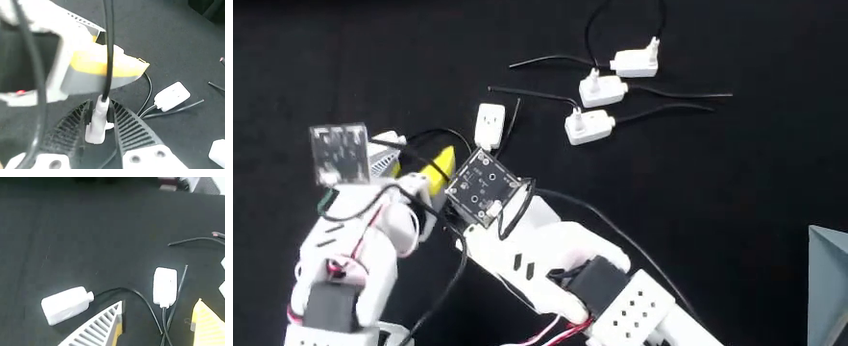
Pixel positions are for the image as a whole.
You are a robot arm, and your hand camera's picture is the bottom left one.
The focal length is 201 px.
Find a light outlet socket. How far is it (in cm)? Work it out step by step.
Location: (165, 287)
Endpoints: (153, 287), (177, 288)
Span in pixels = sqrt((177 - 153)^2 + (288 - 287)^2) = 24 px
Actual span ≈ 3.3 cm
Distance from the camera = focal length * actual span / span in pixels = 201 * 3.3 / 24 = 27.6 cm
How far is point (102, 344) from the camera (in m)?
0.088
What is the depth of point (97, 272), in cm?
29.4
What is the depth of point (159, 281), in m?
0.276
